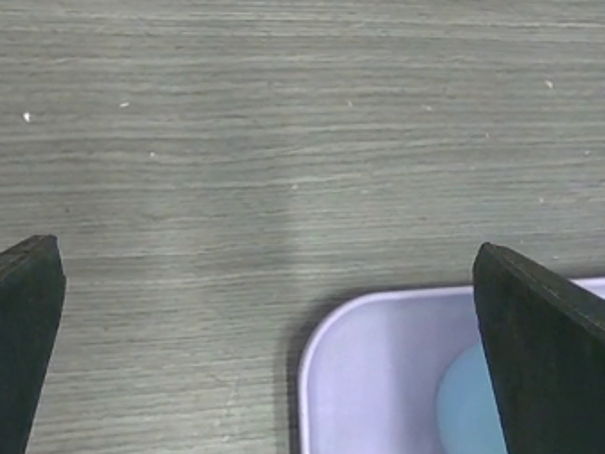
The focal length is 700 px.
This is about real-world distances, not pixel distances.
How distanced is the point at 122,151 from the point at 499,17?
0.577ft

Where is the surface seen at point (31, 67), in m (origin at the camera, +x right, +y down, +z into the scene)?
(-0.103, -0.061, 0.260)

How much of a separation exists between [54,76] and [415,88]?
148mm

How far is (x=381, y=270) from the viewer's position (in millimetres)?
293

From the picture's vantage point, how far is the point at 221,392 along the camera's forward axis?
27.4cm

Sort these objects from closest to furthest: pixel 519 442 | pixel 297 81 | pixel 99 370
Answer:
pixel 519 442
pixel 99 370
pixel 297 81

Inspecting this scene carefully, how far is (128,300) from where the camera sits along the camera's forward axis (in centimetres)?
26.6

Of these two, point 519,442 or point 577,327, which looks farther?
point 519,442

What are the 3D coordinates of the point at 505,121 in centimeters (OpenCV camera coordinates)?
(8.9, -4.7, 31.0)

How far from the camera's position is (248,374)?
277 millimetres

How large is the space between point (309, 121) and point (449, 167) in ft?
0.211

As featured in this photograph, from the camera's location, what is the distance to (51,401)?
0.847 feet

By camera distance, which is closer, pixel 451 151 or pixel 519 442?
pixel 519 442

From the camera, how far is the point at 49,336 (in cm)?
14.1

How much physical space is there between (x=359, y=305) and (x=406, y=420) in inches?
2.00

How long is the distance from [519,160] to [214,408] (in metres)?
0.167

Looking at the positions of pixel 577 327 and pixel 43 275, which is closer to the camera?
pixel 577 327

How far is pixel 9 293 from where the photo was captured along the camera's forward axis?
0.388 feet

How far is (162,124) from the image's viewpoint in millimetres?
272

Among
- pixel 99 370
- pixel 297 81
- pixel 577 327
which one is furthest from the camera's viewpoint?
pixel 297 81

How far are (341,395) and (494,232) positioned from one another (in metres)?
0.096

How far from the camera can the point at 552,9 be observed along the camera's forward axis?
1.044ft

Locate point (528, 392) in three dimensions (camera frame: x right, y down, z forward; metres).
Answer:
(0.038, 0.028, 0.122)
